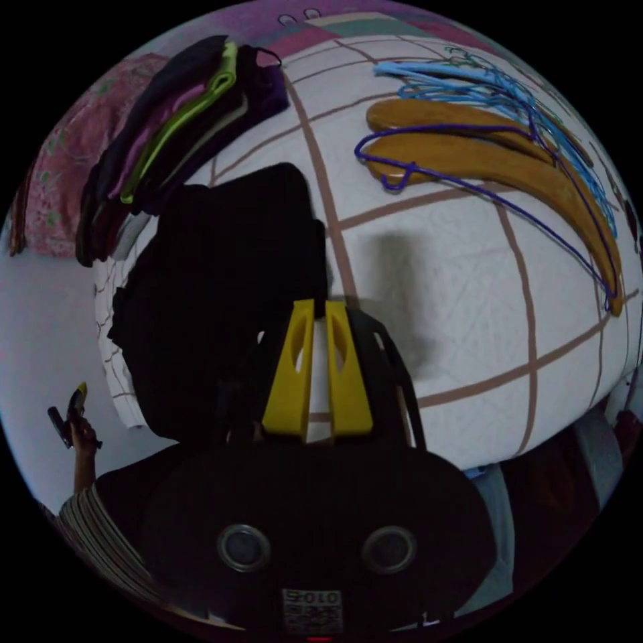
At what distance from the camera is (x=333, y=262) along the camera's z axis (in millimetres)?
242

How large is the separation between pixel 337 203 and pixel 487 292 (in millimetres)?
231

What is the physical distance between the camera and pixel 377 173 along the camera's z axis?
7.61 inches

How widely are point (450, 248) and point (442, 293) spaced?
0.058 m

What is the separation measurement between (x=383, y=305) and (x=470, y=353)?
0.128 metres

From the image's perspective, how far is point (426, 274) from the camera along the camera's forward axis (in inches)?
7.96

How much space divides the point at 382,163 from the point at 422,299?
0.188 metres

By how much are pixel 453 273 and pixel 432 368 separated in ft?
0.390

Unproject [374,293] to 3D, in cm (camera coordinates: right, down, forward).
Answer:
(6.9, -4.5, 22.7)

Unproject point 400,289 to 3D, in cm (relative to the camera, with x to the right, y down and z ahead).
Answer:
(9.8, -4.9, 21.5)

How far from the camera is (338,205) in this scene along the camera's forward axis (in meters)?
0.231

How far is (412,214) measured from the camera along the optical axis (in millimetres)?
199

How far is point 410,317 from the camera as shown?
0.213m

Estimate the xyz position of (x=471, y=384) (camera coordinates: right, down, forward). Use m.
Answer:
(0.192, 0.070, 0.188)

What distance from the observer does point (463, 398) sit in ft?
0.631

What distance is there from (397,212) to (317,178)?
0.134 m

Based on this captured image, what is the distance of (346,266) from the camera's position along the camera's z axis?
236mm

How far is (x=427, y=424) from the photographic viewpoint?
210 mm
